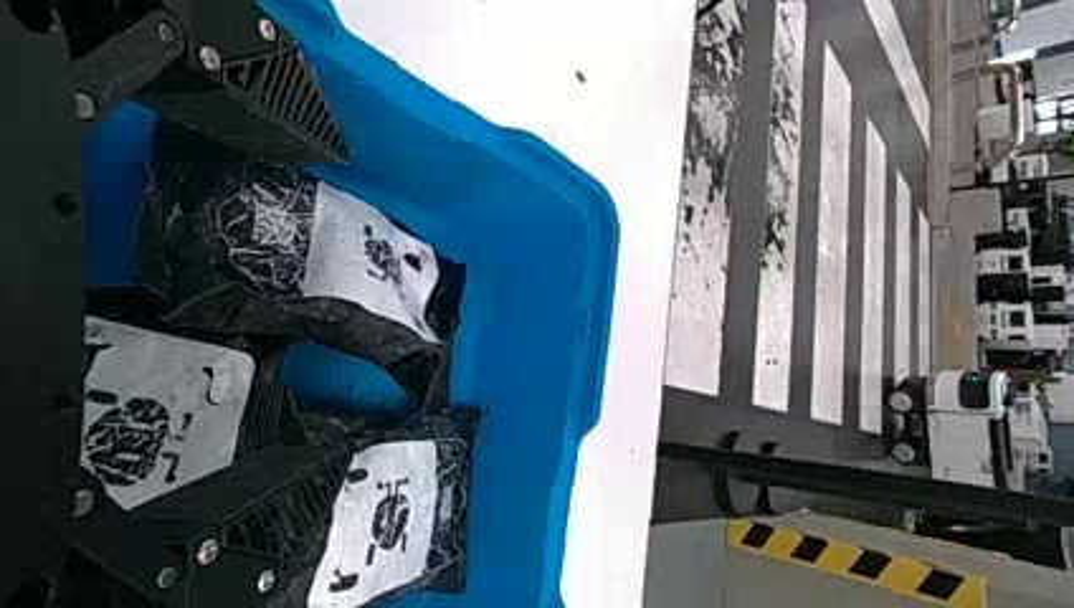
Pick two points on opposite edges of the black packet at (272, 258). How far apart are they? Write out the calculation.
Real span ≈ 12.5 cm
Endpoints: (143, 214), (457, 321)
Span in the image = √((457 − 143)² + (321 − 214)²) = 332 px
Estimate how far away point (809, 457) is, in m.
2.822
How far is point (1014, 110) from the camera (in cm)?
596.9
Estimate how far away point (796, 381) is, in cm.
272.4
